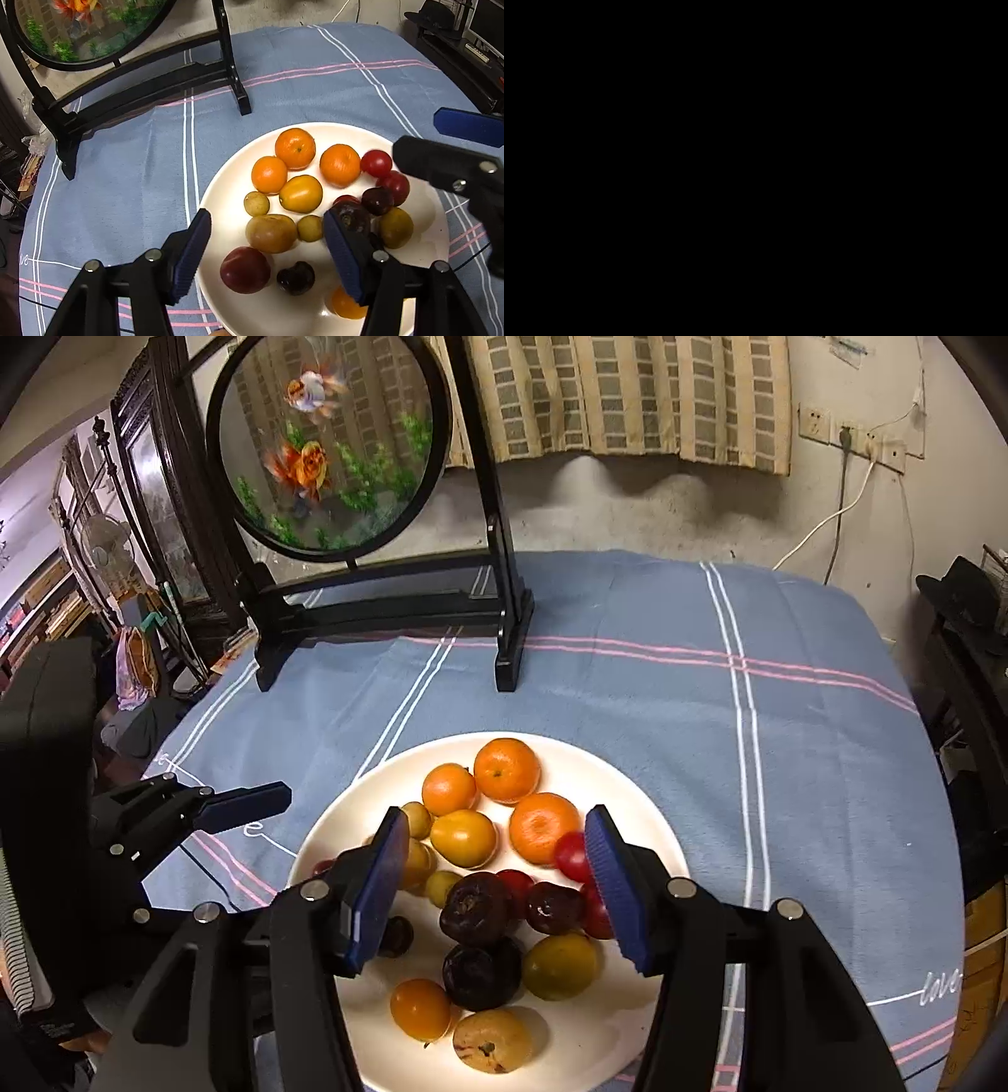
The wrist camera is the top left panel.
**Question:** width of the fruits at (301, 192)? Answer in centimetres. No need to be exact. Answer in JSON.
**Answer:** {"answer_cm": 4}

